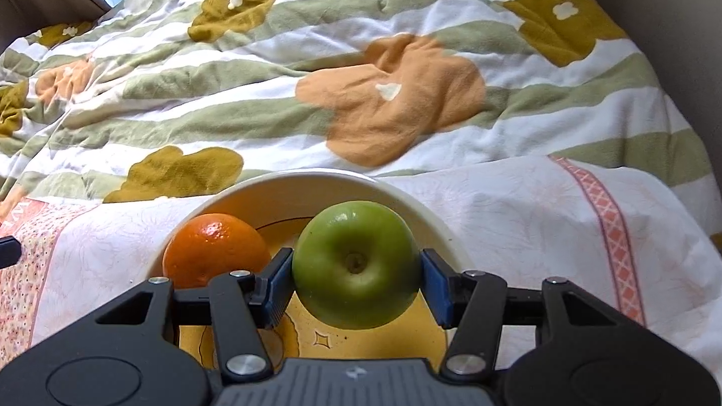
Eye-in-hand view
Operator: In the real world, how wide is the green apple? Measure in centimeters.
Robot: 4.4
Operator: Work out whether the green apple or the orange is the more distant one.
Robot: orange
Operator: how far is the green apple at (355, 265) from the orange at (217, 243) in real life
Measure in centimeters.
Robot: 8.9
